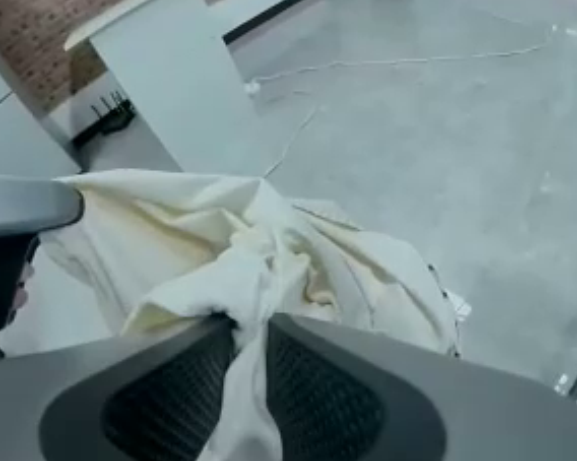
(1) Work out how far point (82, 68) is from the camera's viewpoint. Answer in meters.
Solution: 1.684
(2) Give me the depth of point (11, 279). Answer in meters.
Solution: 0.139
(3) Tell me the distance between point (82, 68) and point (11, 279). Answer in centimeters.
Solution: 233.0
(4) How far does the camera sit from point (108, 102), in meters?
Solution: 1.909
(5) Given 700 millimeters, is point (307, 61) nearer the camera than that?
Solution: No
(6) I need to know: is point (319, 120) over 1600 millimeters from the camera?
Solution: No
